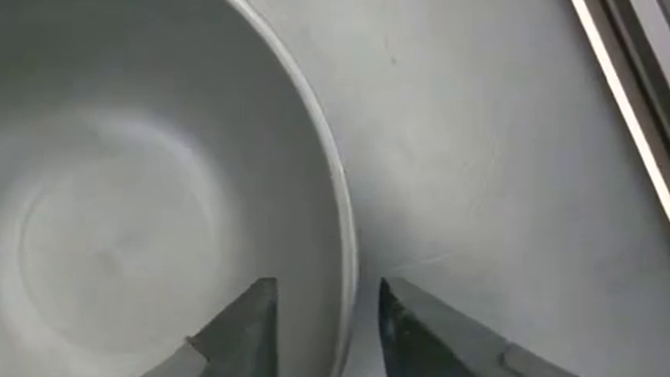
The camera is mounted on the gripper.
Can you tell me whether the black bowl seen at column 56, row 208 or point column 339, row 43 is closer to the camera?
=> black bowl seen at column 56, row 208
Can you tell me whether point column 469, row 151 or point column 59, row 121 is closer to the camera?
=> point column 59, row 121
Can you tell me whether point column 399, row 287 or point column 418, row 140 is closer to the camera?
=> point column 399, row 287
